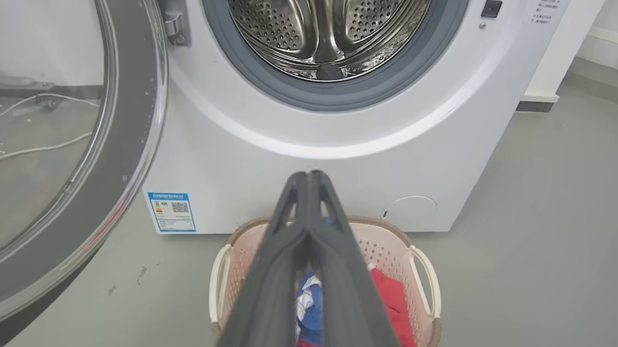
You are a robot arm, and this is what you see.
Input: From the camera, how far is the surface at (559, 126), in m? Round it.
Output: 1.12
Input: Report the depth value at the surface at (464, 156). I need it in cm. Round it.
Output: 56
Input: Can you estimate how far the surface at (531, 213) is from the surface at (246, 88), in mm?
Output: 750
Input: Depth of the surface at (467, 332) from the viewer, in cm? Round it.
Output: 57
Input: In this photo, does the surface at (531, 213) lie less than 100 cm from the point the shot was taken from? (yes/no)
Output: Yes.
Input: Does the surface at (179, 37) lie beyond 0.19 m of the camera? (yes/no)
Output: Yes.
